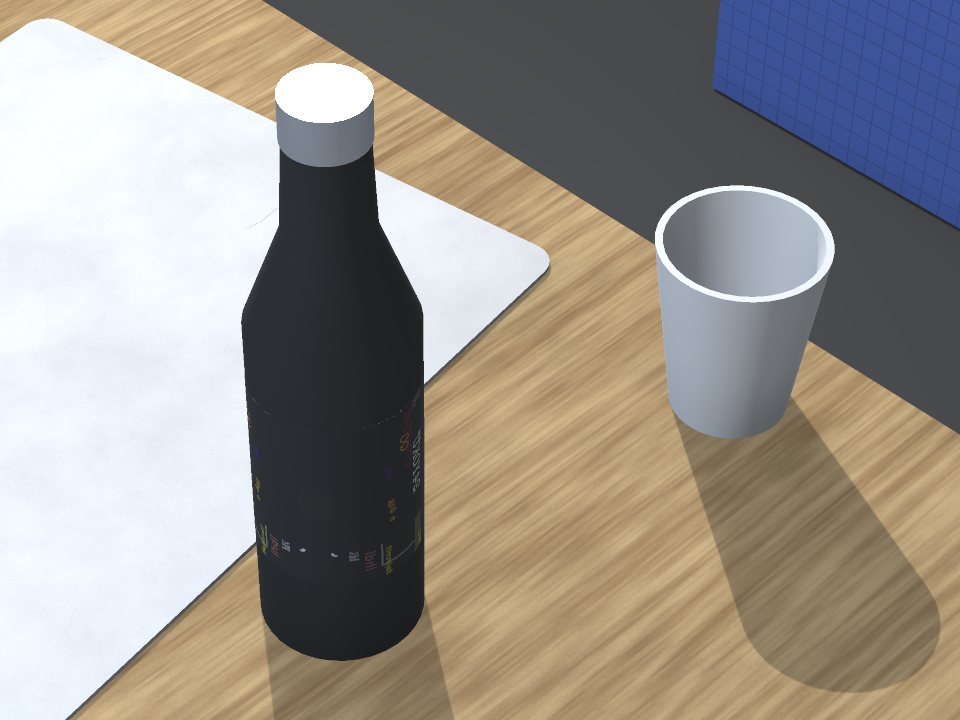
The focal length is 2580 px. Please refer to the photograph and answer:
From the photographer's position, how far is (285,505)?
872 mm

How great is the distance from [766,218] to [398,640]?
22.0 cm

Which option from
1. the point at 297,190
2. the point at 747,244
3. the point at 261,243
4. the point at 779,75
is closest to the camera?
the point at 297,190

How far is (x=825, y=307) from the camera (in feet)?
7.316

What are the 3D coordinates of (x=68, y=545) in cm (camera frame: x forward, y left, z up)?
(95.7, 15.3, -6.9)

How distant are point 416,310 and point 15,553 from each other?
207 mm

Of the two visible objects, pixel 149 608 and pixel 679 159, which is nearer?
pixel 149 608

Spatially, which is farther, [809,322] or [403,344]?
[809,322]

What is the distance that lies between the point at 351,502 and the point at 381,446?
0.025 metres

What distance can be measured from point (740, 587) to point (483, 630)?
0.097 metres

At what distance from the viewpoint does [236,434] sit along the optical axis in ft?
3.281

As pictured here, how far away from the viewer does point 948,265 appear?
2272mm

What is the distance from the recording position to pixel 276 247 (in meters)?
0.820

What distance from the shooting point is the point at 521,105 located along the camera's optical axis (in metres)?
2.433

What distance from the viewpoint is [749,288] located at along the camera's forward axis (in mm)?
1014

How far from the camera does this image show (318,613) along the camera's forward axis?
35.59 inches

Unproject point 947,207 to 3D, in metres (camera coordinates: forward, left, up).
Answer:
(2.301, -0.418, 0.136)
